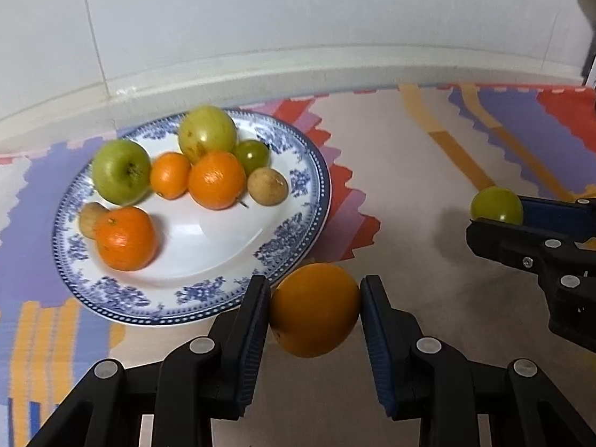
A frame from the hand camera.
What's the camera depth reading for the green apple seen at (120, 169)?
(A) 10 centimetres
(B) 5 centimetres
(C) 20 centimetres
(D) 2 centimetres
(C) 20 centimetres
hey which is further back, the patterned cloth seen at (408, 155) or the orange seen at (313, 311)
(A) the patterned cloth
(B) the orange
(A) the patterned cloth
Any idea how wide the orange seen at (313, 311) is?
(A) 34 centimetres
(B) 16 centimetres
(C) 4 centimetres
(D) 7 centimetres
(C) 4 centimetres
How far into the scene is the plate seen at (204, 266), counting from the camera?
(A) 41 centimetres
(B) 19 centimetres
(B) 19 centimetres
